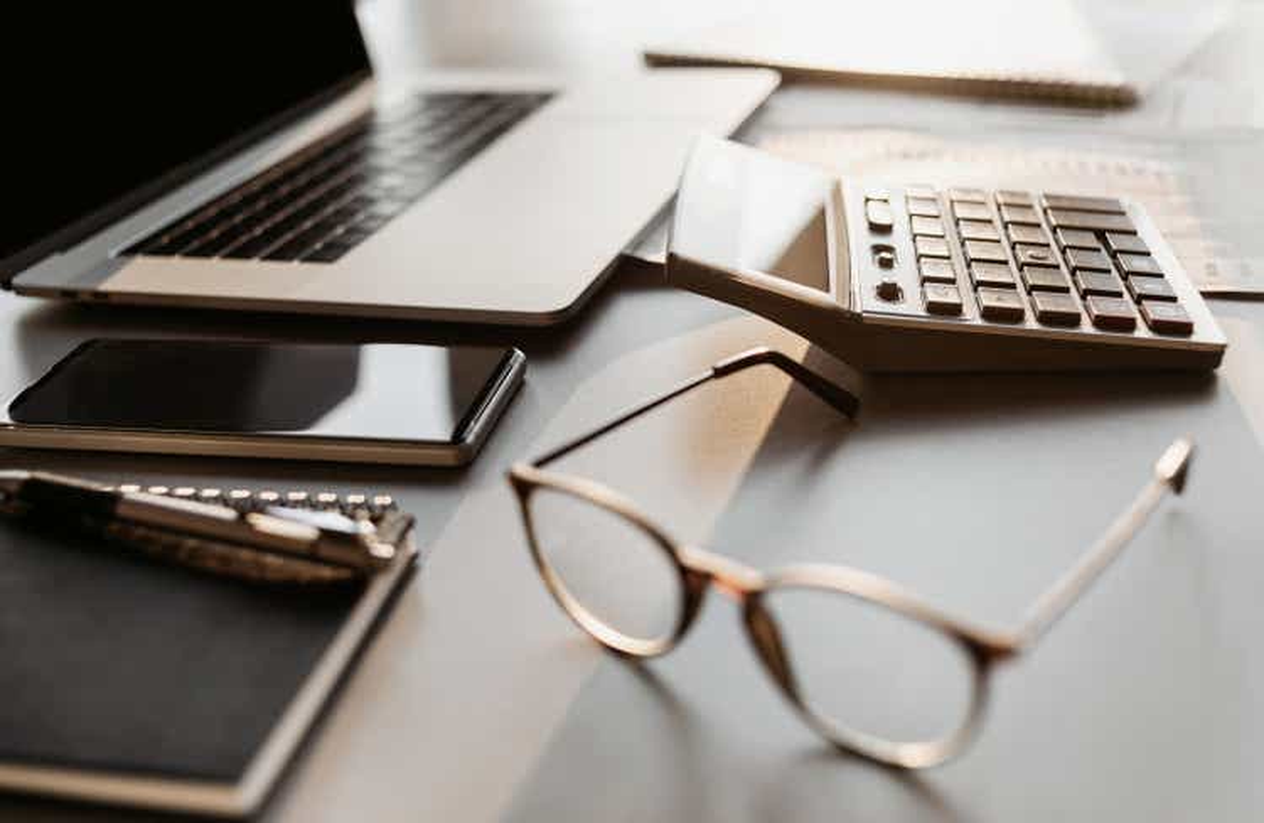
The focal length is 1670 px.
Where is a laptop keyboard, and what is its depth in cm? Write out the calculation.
Position in the image: (342, 184)
Edges: (123, 252), (545, 96)
Size in the image = √((545 − 123)² + (252 − 96)²) = 450 px
Actual size ≈ 18.3 cm
Distance = focal length × actual size / size in the image = 1670 × 18.3 / 450 = 67.9 cm
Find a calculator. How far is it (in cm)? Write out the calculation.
Position in the image: (936, 268)
Edges: (673, 223), (1214, 319)
Size in the image = √((1214 − 673)² + (319 − 223)²) = 549 px
Actual size ≈ 17.0 cm
Distance = focal length × actual size / size in the image = 1670 × 17.0 / 549 = 51.7 cm
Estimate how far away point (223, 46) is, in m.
0.731
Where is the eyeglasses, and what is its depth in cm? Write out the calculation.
Position in the image: (798, 613)
Edges: (530, 537), (1030, 648)
Size in the image = √((1030 − 530)² + (648 − 537)²) = 512 px
Actual size ≈ 12.4 cm
Distance = focal length × actual size / size in the image = 1670 × 12.4 / 512 = 40.4 cm
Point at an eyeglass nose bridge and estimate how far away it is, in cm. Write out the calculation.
Position in the image: (722, 574)
Edges: (680, 554), (760, 591)
Size in the image = √((760 − 680)² + (591 − 554)²) = 88 px
Actual size ≈ 2.1 cm
Distance = focal length × actual size / size in the image = 1670 × 2.1 / 88 = 39.9 cm
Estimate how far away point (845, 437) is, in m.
0.492
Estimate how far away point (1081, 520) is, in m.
0.454
